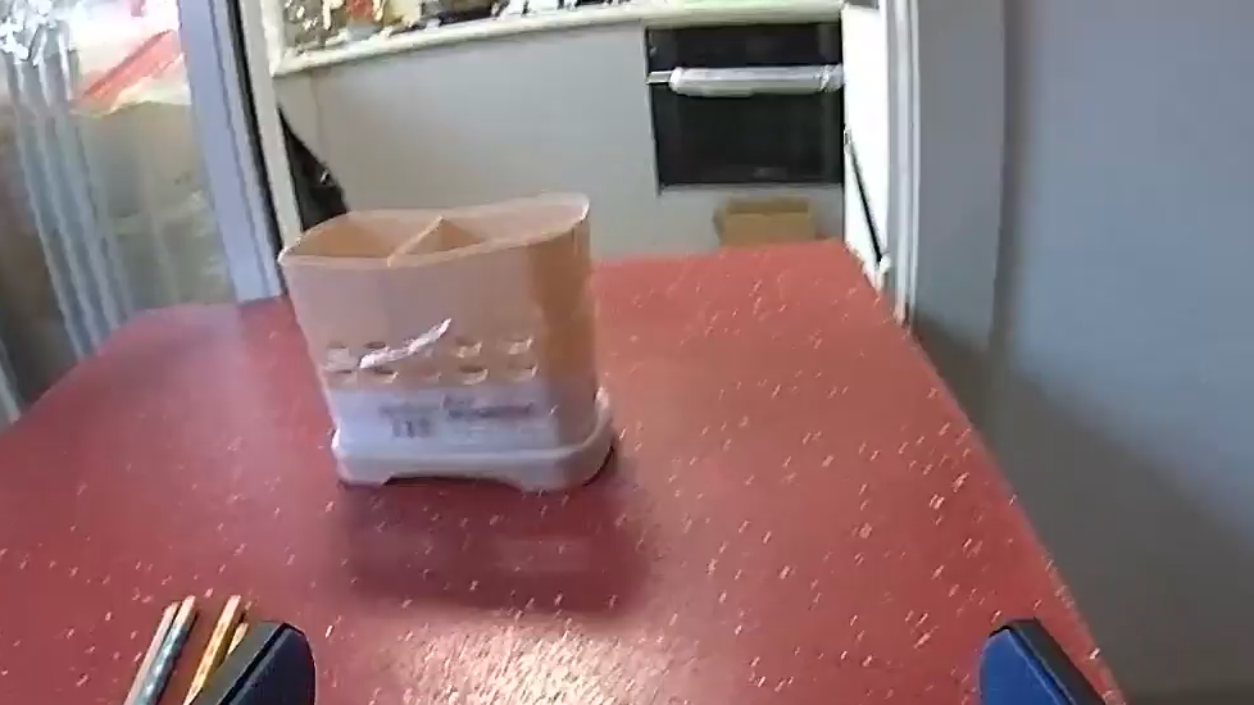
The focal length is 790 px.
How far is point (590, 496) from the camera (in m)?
0.390
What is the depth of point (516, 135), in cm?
209.0
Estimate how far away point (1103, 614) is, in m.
0.687
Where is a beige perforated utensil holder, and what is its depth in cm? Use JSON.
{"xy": [446, 330], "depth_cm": 36.1}
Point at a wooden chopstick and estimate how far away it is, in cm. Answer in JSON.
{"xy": [162, 653], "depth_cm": 29.1}
